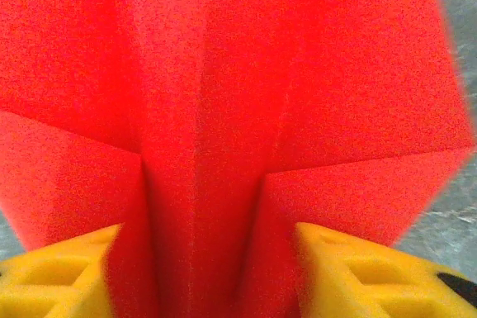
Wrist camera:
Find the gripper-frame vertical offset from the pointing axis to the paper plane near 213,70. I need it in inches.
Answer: 1.7 up
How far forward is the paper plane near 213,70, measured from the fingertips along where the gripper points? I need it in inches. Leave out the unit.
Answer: 0.9
